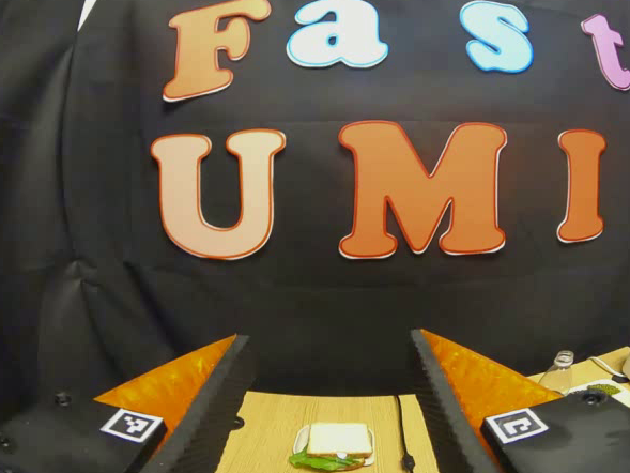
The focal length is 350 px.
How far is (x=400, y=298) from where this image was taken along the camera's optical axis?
642mm

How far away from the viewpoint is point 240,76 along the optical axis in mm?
591

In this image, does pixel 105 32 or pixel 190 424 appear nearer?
pixel 190 424

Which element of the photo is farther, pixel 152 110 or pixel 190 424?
pixel 152 110

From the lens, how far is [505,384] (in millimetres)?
90

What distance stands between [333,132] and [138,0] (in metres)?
0.658

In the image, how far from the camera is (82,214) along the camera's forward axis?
667mm

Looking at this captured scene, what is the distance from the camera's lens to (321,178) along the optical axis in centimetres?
61.1

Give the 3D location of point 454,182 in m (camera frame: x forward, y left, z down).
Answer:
(0.577, -0.253, -0.105)

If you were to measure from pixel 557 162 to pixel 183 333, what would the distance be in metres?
0.907

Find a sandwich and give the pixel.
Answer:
[336, 442]

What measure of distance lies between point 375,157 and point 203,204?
35.1 cm

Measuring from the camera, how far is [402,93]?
1.847 feet

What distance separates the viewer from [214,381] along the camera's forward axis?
4.29 inches

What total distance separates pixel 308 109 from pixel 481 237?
42.5cm

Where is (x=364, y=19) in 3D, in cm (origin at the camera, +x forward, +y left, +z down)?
(54.2, -9.6, -48.0)

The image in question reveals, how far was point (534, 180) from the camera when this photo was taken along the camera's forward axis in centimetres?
56.4
